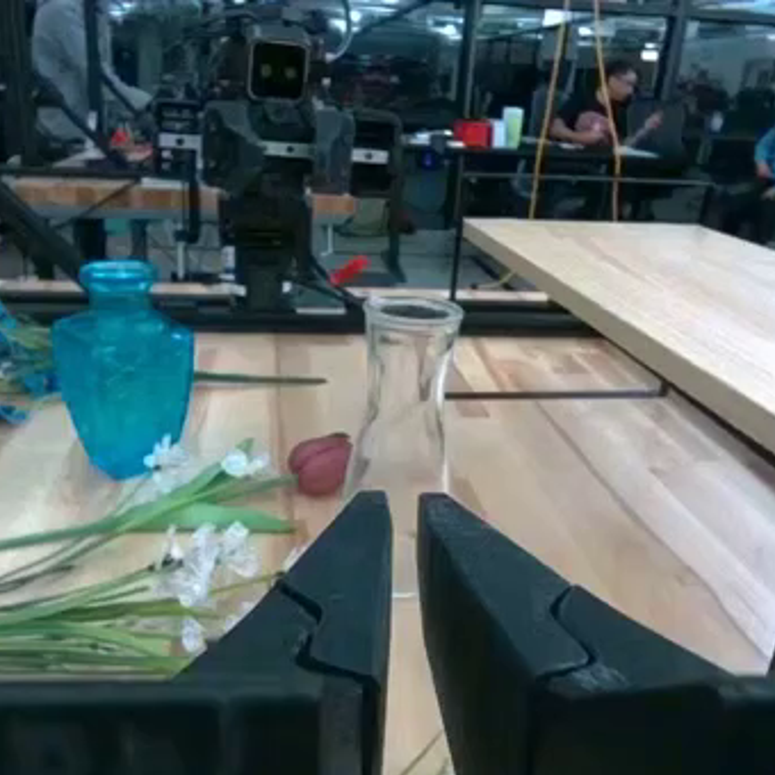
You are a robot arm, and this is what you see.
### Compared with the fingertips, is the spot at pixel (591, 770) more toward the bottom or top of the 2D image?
bottom

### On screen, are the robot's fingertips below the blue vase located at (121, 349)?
yes

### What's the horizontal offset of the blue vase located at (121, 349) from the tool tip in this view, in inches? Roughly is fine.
6 inches left

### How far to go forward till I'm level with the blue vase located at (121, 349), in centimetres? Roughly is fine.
32 centimetres

